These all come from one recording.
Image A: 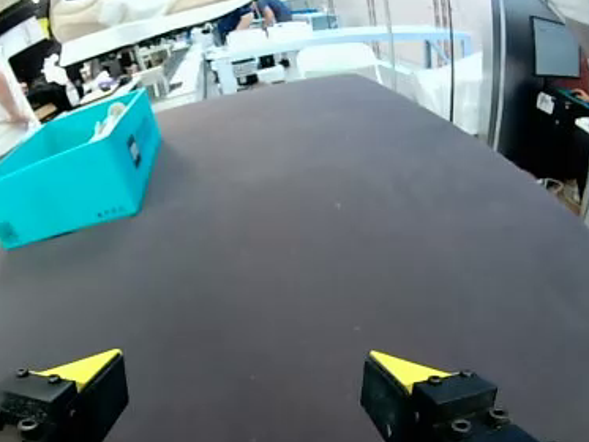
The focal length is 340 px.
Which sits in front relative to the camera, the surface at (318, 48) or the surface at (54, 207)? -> the surface at (54, 207)
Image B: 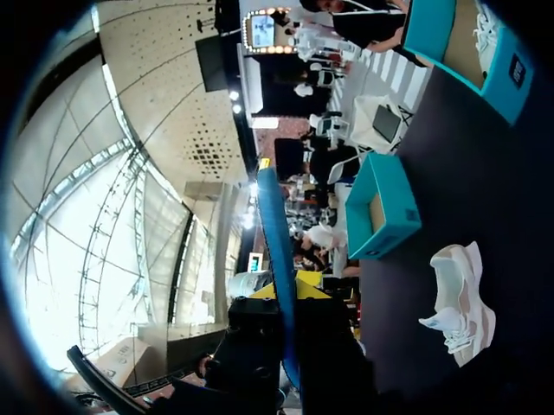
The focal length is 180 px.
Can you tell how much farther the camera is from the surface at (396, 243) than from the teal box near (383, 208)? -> around 9.7 cm
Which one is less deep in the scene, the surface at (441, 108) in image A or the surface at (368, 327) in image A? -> the surface at (368, 327) in image A
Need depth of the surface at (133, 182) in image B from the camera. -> around 396.2 cm
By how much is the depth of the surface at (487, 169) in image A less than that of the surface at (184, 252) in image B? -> 495.2 cm
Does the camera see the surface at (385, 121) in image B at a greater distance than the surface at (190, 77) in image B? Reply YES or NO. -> NO
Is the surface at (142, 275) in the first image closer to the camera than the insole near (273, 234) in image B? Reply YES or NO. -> NO
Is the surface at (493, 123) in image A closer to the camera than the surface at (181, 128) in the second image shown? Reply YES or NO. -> YES
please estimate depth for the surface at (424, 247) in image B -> around 43.0 cm
